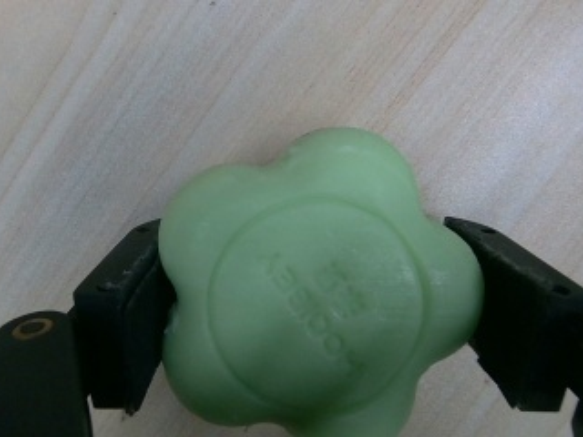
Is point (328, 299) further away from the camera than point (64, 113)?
no
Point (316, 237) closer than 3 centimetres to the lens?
no
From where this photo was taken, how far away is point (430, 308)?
approx. 6.9 centimetres
